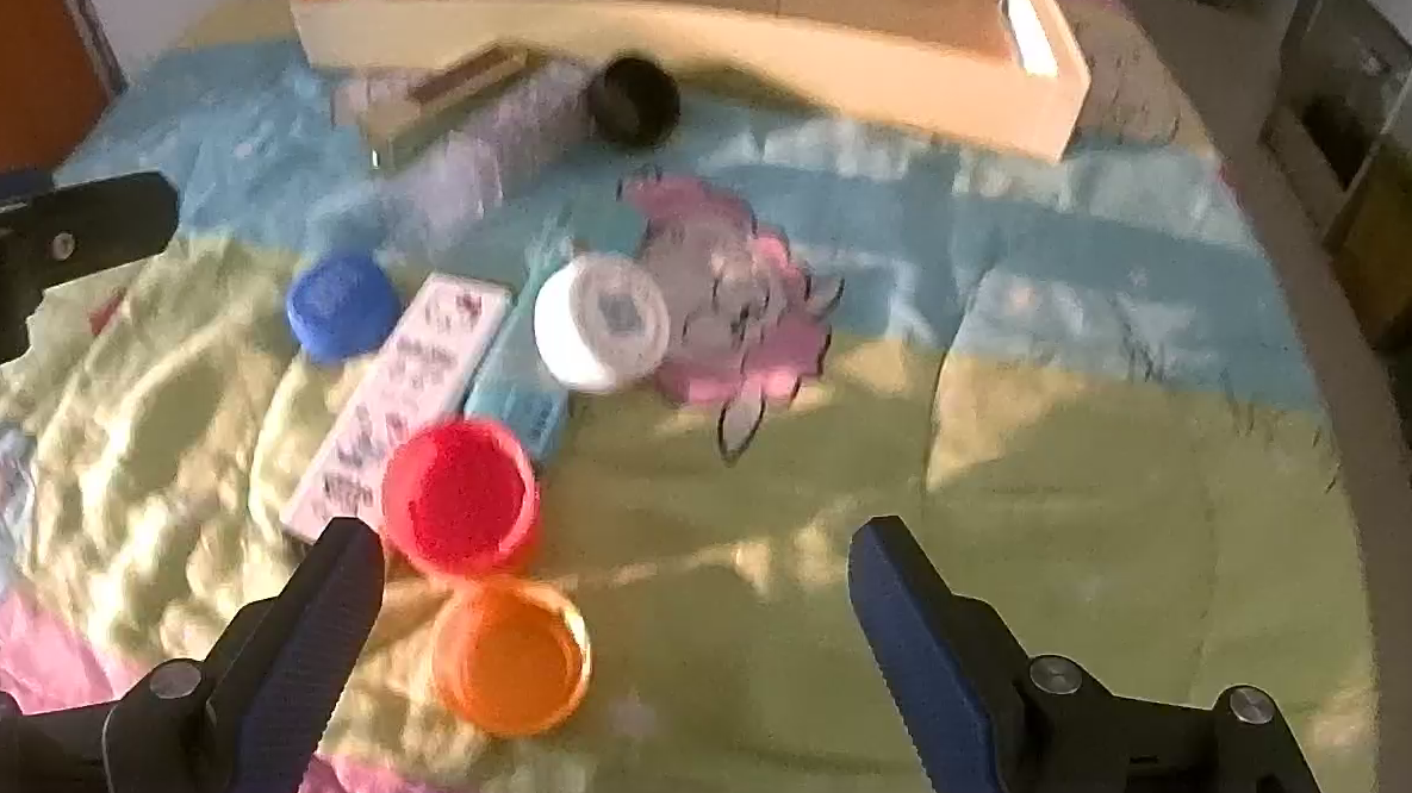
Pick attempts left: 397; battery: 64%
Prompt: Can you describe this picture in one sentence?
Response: A gripper with dark jaws is held over a colourful cartoon quilt scattered with round plastic caps, slim boxes and a cylinder, with a light wooden tray at the back.

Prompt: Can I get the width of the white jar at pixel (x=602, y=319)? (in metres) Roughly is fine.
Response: For the white jar at pixel (x=602, y=319), the width is 0.03 m.

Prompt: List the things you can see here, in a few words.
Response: Colourful caps, slim boxes, a dark-ended cylinder, wooden tray, patterned quilt, gripper

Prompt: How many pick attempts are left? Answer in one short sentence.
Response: There are 397 pick attempts left.

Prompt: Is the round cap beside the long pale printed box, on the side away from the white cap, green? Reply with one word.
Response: Blue

